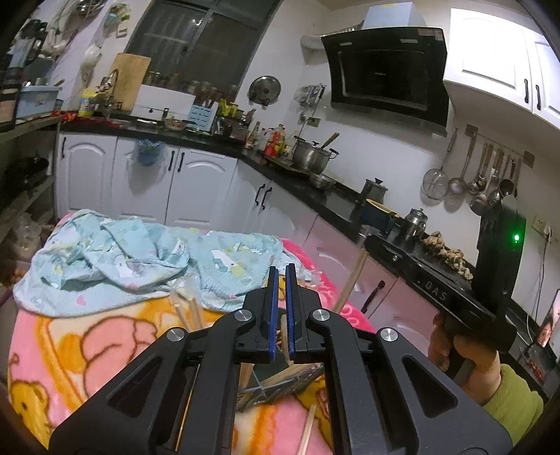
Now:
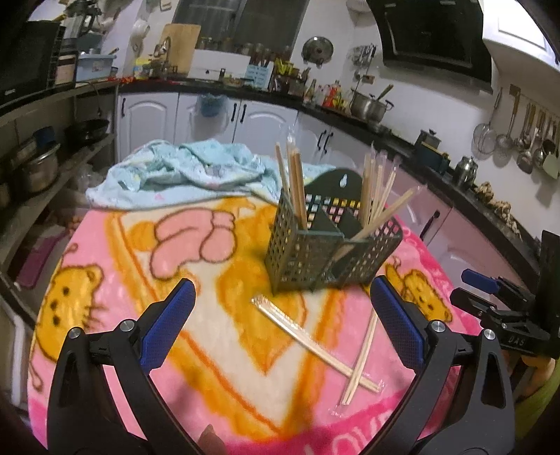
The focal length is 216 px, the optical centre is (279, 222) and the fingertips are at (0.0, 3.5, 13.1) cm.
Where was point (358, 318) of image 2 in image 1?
[291, 430]
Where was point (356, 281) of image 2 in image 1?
[287, 393]
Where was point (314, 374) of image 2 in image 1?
out of view
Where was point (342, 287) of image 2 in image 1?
[273, 401]
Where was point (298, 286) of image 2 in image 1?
[226, 407]
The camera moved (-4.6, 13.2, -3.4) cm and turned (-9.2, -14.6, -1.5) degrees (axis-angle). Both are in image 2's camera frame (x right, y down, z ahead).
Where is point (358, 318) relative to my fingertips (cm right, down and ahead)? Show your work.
Same point in image 1: (291, 430)
Lens distortion: too large to triangulate
Estimated depth ≈ 27.2 cm
Right of the camera ≈ 11.2 cm
Down from the camera ≈ 13.7 cm
From the fingertips = (right, down, depth) − fingertips = (11.2, 13.7, 27.2) − (0.0, 3.5, 13.1) = (11.2, 10.2, 14.1) cm
Is that point where the fingertips would close? no
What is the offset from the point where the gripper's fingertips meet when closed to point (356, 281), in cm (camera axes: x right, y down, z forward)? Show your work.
Same point in image 1: (287, 393)
Lens distortion: too large to triangulate
Estimated depth ≈ 32.1 cm
Right of the camera ≈ 12.2 cm
Down from the camera ≈ 9.3 cm
From the fingertips = (right, down, depth) − fingertips = (12.2, 9.3, 32.1) − (0.0, 3.5, 13.1) = (12.2, 5.8, 19.0) cm
Is that point where the fingertips would close? no
